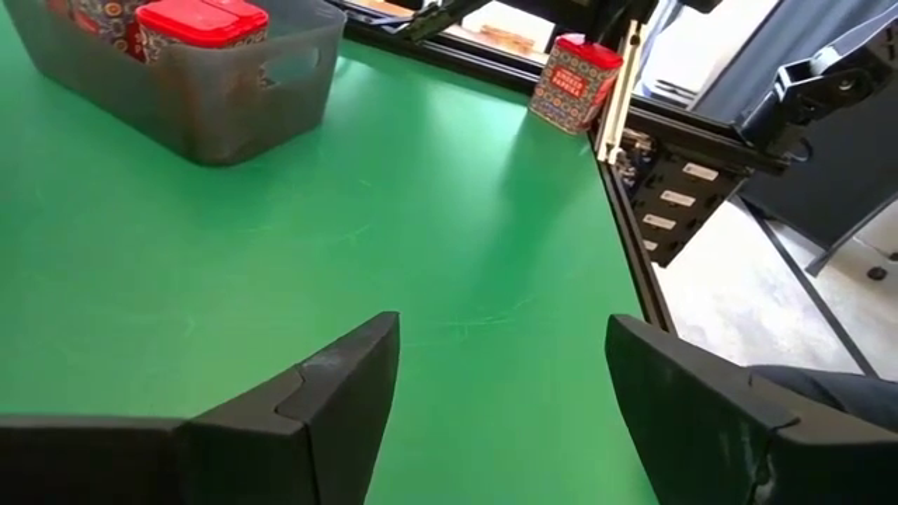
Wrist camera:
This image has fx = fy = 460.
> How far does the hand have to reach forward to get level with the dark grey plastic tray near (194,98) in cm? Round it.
18 cm
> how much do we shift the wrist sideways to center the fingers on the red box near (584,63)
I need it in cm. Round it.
right by 12 cm
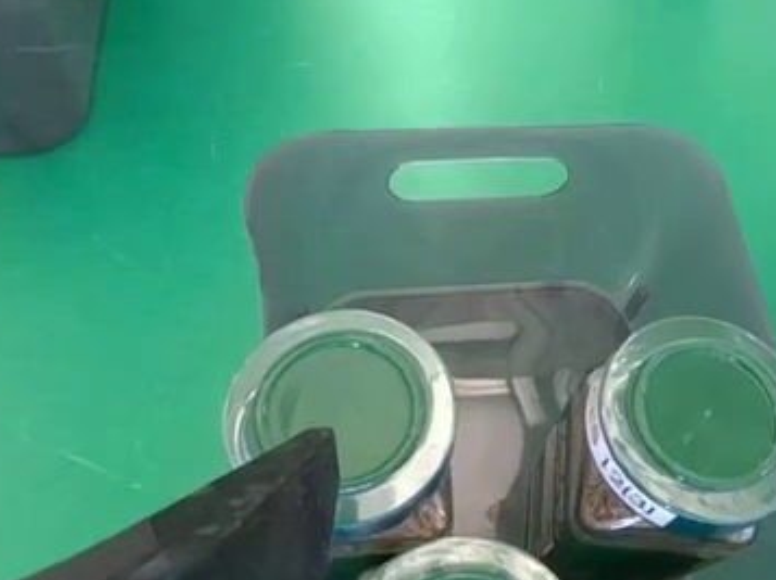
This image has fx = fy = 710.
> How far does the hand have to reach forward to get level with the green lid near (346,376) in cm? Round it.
3 cm
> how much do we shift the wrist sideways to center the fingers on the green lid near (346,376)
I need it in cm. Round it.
left by 4 cm
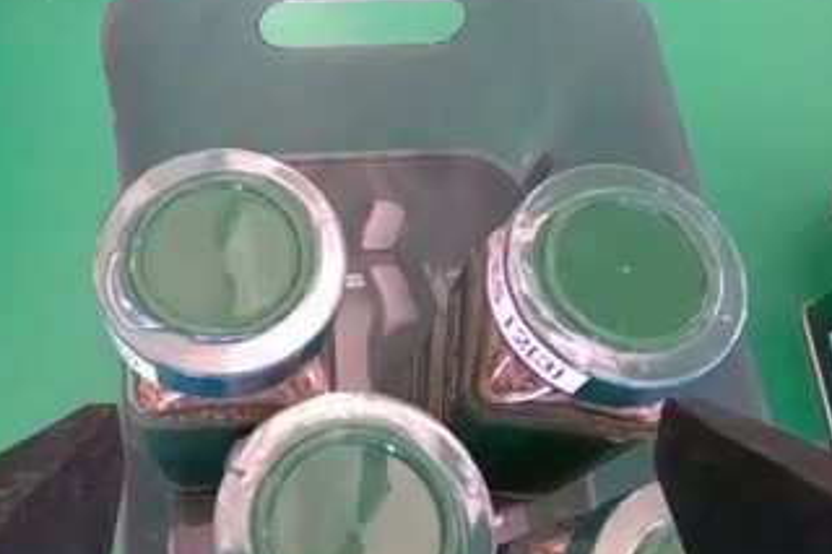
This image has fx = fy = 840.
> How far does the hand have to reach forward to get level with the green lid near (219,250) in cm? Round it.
5 cm
